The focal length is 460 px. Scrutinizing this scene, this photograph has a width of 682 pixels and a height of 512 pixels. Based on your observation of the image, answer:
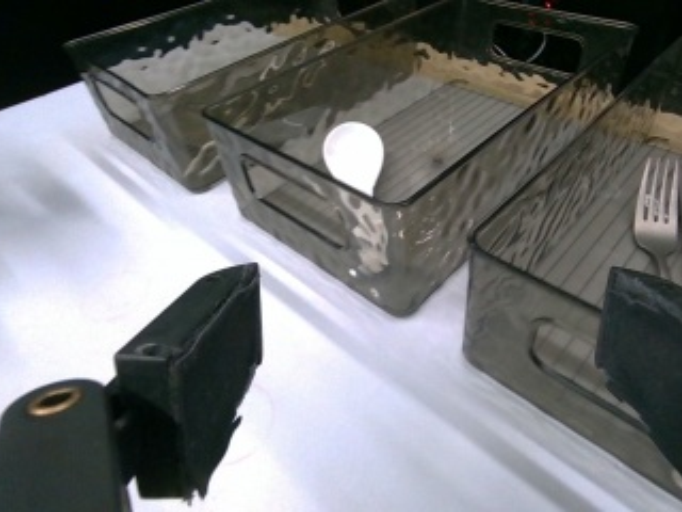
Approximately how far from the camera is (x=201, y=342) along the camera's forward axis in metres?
0.069

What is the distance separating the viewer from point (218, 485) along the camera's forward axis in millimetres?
198

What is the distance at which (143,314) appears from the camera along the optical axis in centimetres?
27.3

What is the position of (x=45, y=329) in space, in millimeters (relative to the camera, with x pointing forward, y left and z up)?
(277, 166, -42)

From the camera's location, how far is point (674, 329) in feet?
0.230

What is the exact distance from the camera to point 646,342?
0.077 metres

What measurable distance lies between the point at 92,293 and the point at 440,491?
9.05 inches

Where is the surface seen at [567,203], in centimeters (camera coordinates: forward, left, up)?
(24.8, -12.7, 2.9)

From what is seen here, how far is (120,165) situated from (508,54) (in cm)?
33.7

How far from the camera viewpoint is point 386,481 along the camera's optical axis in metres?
0.187

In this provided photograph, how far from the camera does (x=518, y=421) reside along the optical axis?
19.5cm

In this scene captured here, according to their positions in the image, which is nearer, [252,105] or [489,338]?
[489,338]

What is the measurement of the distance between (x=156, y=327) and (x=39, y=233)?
12.97 inches

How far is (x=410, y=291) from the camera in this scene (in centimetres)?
23.1

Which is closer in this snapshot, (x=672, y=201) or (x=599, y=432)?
(x=599, y=432)

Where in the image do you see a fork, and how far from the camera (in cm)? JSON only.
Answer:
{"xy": [655, 218], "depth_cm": 26.2}

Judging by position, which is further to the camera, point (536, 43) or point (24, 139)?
point (24, 139)

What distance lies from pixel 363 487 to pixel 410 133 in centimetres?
27.4
